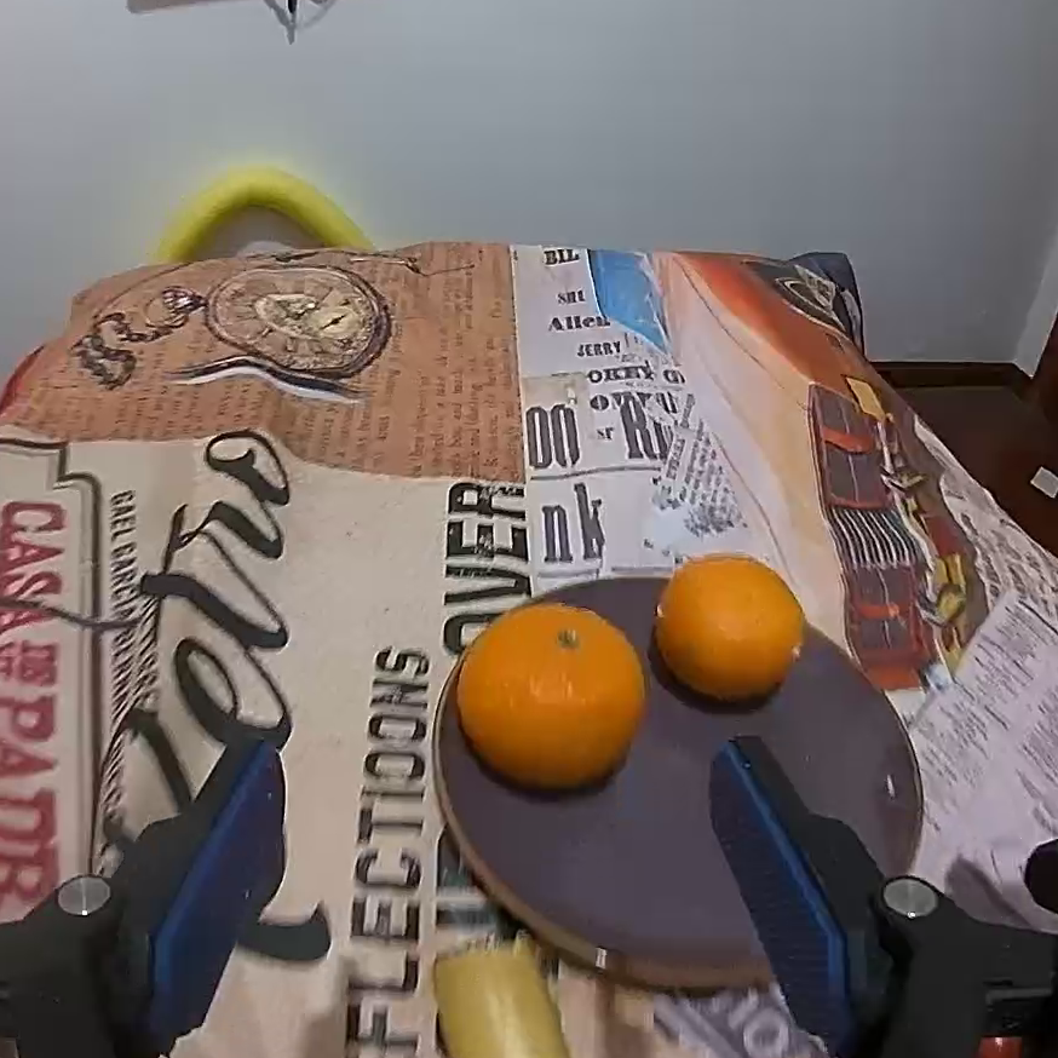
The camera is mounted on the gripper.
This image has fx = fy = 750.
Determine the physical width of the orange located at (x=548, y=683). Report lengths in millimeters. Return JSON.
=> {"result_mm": 65}
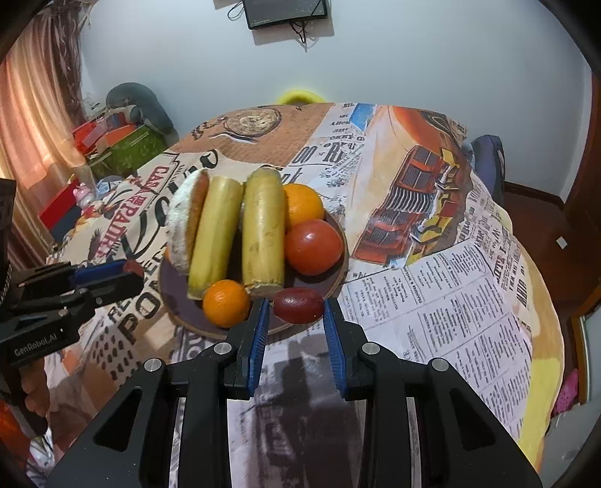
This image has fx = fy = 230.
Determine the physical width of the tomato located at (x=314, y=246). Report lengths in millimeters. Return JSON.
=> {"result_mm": 46}
